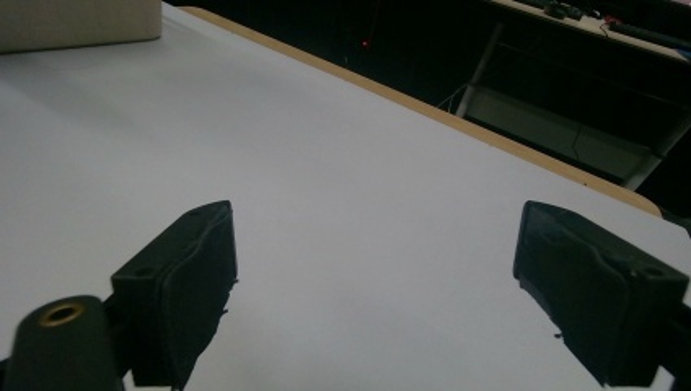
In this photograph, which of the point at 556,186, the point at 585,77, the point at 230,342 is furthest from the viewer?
the point at 585,77

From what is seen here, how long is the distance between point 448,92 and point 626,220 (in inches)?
57.59

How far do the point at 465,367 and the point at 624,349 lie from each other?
0.426ft

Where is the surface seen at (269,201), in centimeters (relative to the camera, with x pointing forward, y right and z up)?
(24.7, -5.2, -0.4)

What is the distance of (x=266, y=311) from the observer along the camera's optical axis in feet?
0.59

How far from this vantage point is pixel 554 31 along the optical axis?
0.94 metres

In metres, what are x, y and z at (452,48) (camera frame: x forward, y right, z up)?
(1.588, 0.483, 0.663)

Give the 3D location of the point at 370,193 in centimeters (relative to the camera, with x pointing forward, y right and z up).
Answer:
(28.0, 2.0, 0.2)

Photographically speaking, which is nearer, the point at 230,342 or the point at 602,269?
the point at 602,269

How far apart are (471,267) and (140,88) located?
12.91 inches

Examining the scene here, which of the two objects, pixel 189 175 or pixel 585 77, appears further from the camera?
pixel 585 77

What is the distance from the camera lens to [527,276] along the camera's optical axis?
9.4 cm

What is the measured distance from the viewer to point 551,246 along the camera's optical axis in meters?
0.08

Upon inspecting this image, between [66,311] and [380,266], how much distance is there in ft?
0.58

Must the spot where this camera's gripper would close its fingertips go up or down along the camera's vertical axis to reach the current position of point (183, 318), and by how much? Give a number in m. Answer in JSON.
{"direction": "down", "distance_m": 0.017}

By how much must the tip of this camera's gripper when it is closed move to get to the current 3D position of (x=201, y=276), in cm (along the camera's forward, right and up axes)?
(-3.8, -3.9, -1.1)

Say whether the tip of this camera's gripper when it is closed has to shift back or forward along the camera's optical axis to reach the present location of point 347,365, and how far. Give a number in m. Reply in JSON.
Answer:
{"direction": "forward", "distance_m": 0.055}

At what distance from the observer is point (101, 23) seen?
1.223 ft

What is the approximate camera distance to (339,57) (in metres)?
1.79

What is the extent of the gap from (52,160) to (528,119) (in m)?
1.71

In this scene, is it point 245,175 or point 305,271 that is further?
point 245,175

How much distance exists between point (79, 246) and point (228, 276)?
0.15 meters

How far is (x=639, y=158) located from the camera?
56.71 inches

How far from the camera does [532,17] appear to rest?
95.3cm

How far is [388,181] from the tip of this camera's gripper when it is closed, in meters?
0.19

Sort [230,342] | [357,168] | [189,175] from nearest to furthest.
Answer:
1. [230,342]
2. [189,175]
3. [357,168]

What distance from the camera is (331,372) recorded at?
0.16 m
